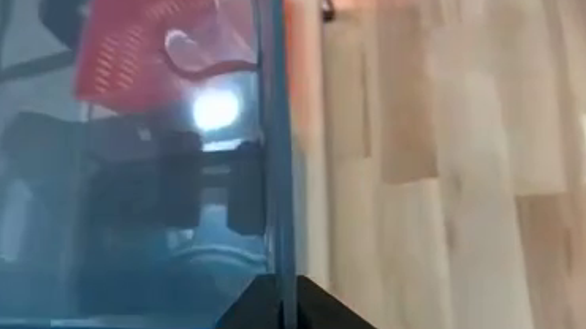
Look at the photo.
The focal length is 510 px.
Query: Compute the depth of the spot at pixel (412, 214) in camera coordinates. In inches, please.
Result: ~14.0 inches.
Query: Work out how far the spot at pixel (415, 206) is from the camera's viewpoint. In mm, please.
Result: ~357 millimeters.
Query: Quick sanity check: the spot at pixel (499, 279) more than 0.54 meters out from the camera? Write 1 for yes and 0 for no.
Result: 0
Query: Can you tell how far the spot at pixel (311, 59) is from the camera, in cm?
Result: ~39.0 centimeters.
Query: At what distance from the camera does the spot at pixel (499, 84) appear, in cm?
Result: ~37.1 centimeters.
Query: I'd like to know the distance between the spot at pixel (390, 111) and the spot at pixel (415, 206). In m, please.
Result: ~0.075 meters.
